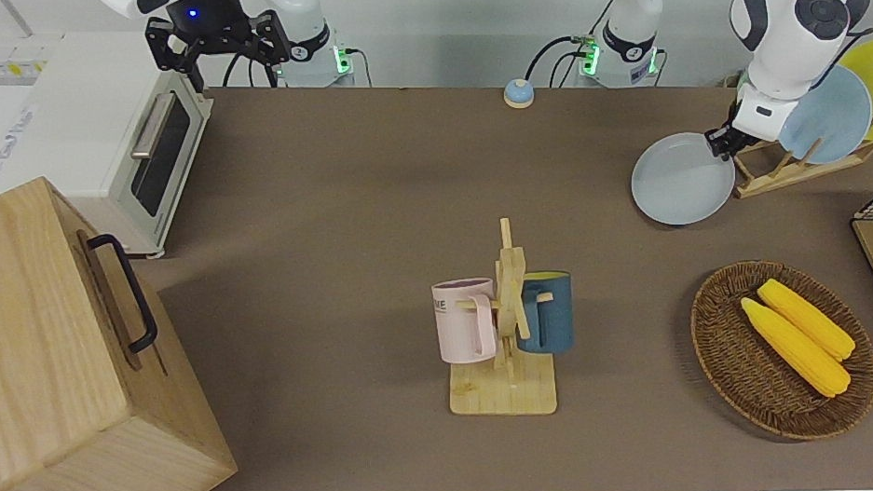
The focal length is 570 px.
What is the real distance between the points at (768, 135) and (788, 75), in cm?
9.3
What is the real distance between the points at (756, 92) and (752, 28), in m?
0.095
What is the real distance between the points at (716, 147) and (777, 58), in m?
0.223
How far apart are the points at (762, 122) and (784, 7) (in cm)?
16.2
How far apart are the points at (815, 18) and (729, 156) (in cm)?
34.7
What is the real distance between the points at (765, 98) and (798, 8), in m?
0.141
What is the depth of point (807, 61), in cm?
75.5
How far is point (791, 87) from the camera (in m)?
0.805
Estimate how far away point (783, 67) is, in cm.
77.7
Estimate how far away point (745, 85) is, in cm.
85.3
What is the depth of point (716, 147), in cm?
97.1
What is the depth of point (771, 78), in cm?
80.7
